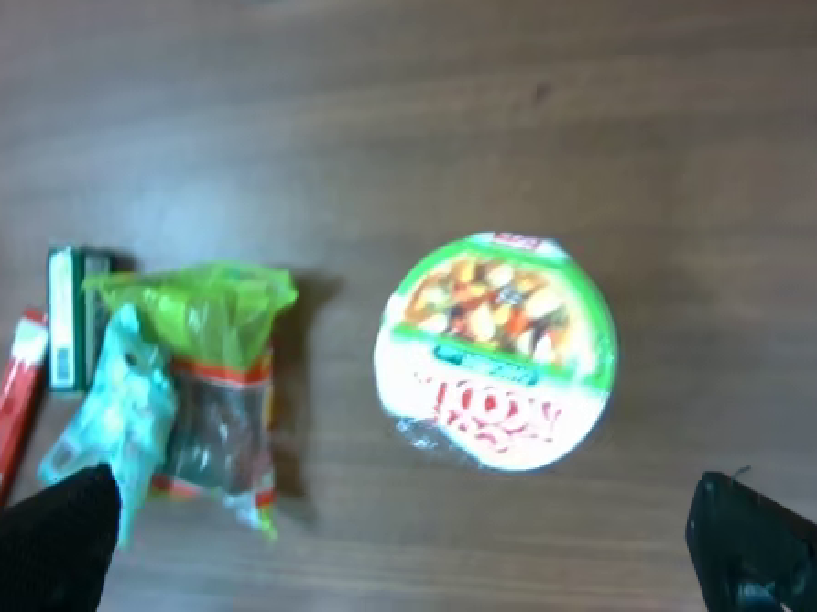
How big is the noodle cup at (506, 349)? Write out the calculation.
True size ≈ 9.4 cm
Endpoints: (382, 321), (614, 375)
Size in the image = √((614 − 382)² + (375 − 321)²) = 238 px
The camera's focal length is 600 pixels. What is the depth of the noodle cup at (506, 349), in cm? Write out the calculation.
Distance from the camera = focal length × true size ÷ size in the image = 600 × 9.4 ÷ 238 = 23.7 cm
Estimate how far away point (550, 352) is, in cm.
23.2
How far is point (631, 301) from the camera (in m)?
0.328
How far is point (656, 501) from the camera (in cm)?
32.1
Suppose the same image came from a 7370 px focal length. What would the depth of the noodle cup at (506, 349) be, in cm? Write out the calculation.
Distance from the camera = focal length × true size ÷ size in the image = 7370 × 9.4 ÷ 238 = 291.1 cm
